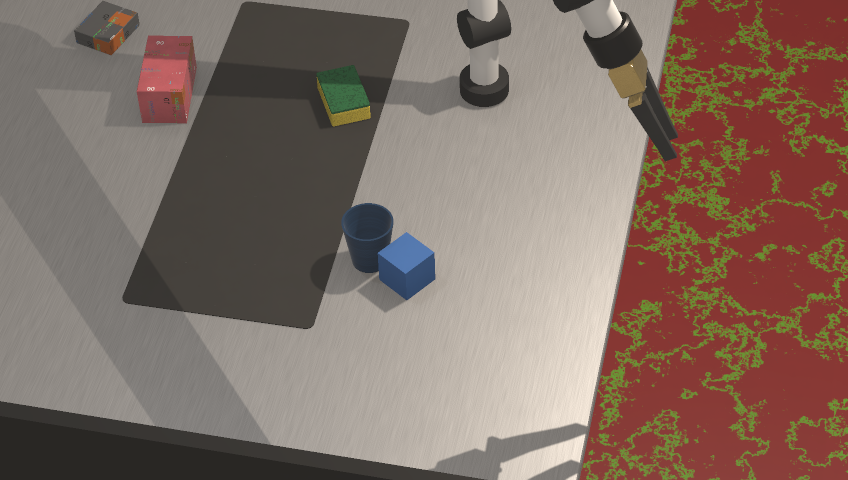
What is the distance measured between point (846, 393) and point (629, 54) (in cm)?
129.8

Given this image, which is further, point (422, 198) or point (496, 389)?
point (422, 198)

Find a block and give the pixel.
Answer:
[406, 266]

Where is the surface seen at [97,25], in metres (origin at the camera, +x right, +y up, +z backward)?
(-0.531, 0.349, -3.287)

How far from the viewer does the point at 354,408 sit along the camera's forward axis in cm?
277.2

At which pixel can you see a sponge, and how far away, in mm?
(343, 95), 3150 mm

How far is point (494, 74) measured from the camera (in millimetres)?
3149

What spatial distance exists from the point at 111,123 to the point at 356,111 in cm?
38.7

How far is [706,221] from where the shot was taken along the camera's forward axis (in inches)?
152.14

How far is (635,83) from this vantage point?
2498 millimetres

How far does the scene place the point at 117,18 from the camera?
10.820ft

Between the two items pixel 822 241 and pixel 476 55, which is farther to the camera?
pixel 822 241

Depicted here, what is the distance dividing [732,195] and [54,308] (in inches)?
59.79

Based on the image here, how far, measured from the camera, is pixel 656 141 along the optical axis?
8.383 ft

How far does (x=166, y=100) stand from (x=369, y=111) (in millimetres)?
315

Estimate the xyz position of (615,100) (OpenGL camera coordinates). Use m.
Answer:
(0.301, 0.219, -3.177)

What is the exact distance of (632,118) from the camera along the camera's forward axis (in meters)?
3.148

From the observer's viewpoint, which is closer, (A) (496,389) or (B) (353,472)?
(B) (353,472)

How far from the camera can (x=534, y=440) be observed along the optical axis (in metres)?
2.727
